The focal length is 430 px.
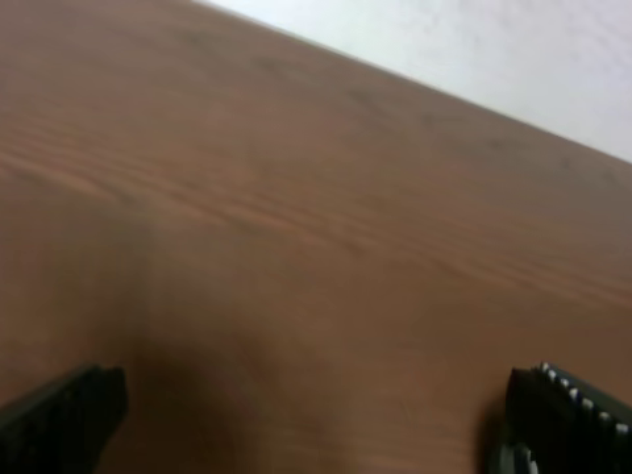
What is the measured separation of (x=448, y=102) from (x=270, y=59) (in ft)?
0.869

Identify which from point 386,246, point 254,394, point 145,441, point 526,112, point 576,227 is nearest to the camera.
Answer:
point 145,441

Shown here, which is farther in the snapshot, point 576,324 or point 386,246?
point 576,324

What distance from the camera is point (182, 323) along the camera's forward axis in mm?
233

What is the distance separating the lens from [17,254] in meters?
0.223

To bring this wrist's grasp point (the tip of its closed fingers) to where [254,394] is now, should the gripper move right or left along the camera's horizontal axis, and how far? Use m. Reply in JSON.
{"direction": "left", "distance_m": 0.032}

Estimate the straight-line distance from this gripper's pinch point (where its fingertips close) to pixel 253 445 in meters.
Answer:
0.133

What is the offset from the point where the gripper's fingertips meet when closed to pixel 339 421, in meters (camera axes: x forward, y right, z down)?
(0.135, 0.013, 0.066)

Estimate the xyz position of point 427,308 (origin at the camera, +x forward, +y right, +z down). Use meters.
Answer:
(0.312, 0.081, 0.052)

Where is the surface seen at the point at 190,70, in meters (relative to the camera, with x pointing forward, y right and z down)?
(0.402, -0.118, -0.157)

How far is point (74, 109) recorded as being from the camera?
31.0 cm

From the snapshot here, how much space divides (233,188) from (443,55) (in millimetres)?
407

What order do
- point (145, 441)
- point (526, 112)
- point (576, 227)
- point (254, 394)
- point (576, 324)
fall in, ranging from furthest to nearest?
point (526, 112), point (576, 227), point (576, 324), point (254, 394), point (145, 441)

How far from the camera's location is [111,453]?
0.597ft

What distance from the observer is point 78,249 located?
9.39 inches

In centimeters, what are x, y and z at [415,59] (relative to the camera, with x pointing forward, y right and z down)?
(57.8, 13.5, -24.1)

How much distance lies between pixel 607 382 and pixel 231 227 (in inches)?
12.48

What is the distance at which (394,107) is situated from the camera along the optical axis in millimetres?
516

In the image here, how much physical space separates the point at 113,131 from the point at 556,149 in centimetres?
60.6

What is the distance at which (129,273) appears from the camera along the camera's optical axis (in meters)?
0.241

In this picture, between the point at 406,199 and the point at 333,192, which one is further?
the point at 406,199

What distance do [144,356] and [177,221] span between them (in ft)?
0.310

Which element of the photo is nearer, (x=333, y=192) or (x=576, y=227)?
(x=333, y=192)

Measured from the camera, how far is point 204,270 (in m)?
0.261

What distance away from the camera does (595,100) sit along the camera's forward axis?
25.28 inches

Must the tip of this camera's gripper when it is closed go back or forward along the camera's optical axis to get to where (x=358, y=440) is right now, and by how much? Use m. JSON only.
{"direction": "forward", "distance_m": 0.132}

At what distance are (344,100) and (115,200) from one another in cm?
29.2
